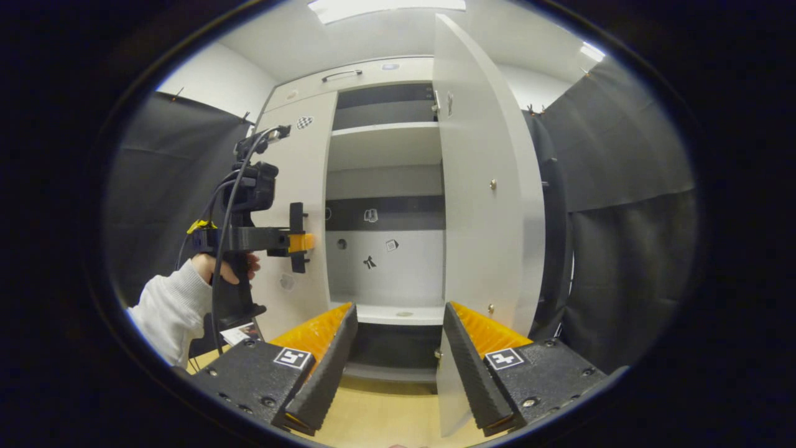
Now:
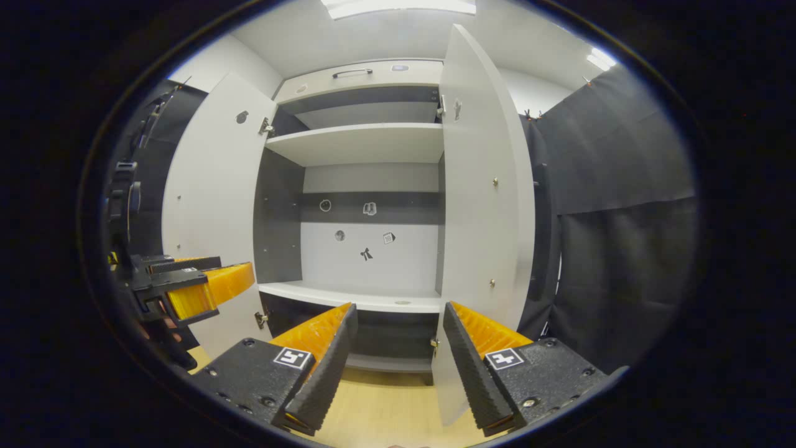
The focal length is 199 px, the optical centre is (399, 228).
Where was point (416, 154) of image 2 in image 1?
[415, 156]
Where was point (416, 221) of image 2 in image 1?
[419, 226]
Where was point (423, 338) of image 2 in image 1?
[427, 349]
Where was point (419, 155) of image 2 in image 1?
[417, 157]
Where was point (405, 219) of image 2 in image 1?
[408, 225]
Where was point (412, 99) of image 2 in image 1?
[406, 98]
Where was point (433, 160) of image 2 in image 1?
[433, 161]
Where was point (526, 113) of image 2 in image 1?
[529, 108]
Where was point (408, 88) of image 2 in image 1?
[401, 87]
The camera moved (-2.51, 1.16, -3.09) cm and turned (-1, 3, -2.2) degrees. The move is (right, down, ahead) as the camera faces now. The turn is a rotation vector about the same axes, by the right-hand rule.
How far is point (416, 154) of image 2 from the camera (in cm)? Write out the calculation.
Same point in image 1: (415, 156)
Lens distortion: too large to triangulate
Depth ≈ 54.8 cm
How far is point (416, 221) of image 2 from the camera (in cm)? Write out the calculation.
Same point in image 1: (419, 226)
Lens distortion: small
Without the rotation = (419, 226) rotated by (1, -3, 2.2) degrees = (409, 223)
Shift in x = 409 − 416 = -7 px, too small to triangulate
Depth ≈ 63.2 cm
